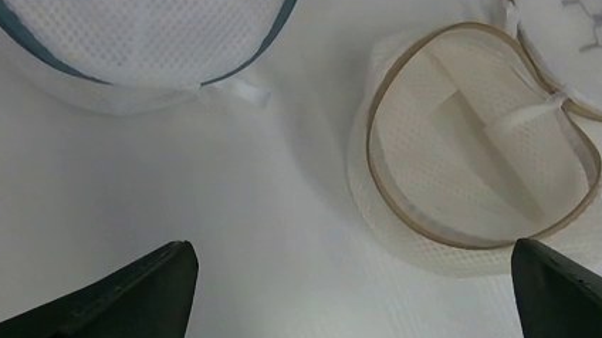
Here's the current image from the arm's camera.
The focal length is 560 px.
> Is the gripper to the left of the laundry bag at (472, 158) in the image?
Yes.
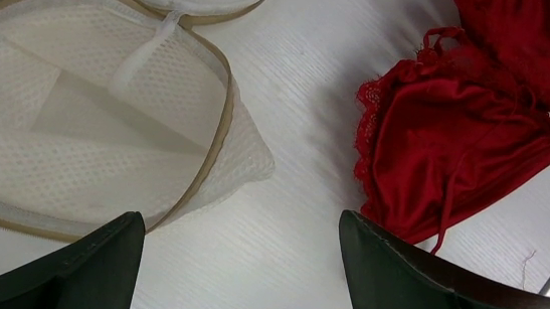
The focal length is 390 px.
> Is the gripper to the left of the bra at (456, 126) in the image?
Yes.
